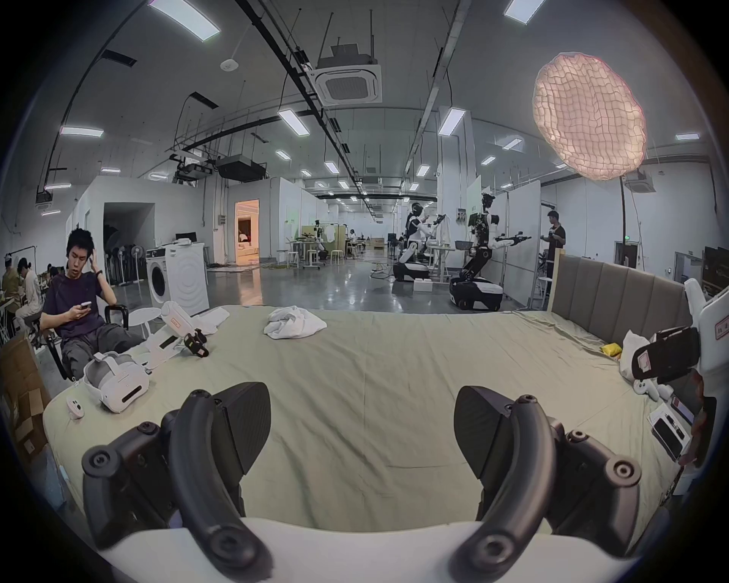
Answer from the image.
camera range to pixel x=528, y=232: 2.33m
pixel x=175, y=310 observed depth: 0.51m
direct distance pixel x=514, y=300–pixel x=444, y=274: 1.60m
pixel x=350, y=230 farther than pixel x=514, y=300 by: 3.96m
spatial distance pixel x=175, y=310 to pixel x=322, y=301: 2.57m
